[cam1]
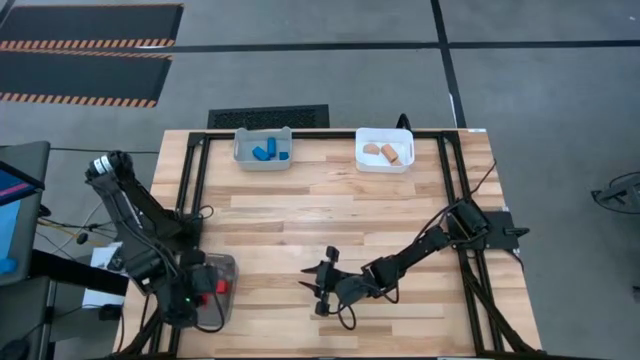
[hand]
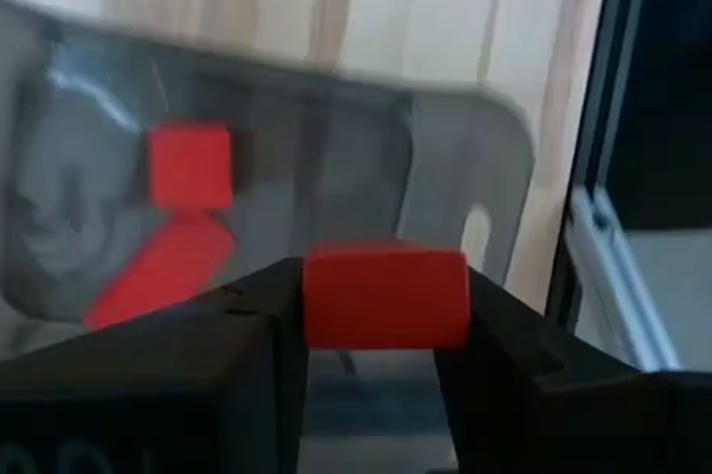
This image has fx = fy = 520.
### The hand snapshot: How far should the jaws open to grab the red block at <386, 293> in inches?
Approximately 0.6 inches.

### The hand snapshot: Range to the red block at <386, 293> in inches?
Approximately 3.3 inches.

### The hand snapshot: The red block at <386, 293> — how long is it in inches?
Approximately 1.1 inches.

